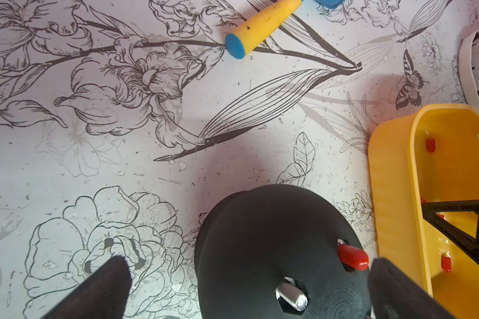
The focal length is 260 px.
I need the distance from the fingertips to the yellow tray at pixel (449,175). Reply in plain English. Around 15.3 in to the yellow tray at pixel (449,175).
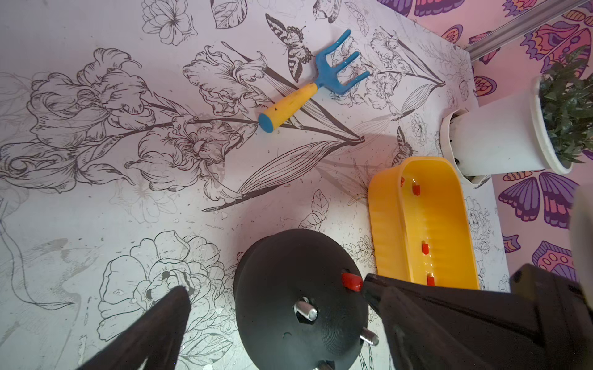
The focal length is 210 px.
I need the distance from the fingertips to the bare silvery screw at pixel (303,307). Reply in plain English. Around 2.1 in to the bare silvery screw at pixel (303,307).
